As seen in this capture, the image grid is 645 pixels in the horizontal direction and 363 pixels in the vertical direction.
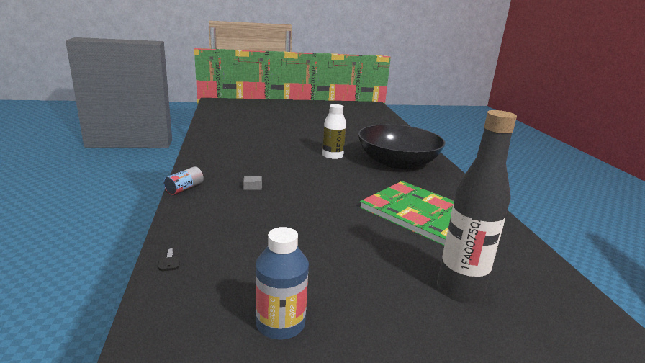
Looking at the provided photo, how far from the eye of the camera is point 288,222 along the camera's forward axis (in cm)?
68.1

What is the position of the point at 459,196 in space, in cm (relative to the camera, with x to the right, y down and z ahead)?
(15.8, 1.8, 49.5)

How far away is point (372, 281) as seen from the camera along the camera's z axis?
0.556 meters

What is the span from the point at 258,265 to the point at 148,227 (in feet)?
5.488

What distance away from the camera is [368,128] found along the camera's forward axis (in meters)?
0.990

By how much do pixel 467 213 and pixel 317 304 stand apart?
20.4cm

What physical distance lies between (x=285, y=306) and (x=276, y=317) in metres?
0.018

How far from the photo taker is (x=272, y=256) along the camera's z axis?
16.89 inches

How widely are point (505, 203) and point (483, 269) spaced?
8.6 cm

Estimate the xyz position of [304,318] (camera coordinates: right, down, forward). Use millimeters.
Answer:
(-19, 151, 471)

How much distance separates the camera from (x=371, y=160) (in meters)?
0.957

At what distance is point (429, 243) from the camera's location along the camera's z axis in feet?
2.139

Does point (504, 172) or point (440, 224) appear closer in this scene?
point (504, 172)

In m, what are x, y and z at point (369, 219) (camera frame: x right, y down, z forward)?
(0.078, 0.062, 0.709)

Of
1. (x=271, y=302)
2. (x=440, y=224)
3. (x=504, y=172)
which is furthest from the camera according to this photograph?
(x=440, y=224)

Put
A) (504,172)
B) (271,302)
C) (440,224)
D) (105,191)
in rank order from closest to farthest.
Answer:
(271,302) < (504,172) < (440,224) < (105,191)

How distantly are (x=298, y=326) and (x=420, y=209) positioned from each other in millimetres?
345

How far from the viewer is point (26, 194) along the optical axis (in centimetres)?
215.7

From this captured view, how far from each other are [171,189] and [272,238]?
379 mm

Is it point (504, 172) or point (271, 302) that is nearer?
point (271, 302)

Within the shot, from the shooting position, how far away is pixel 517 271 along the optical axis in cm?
59.8

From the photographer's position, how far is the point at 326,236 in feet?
2.135
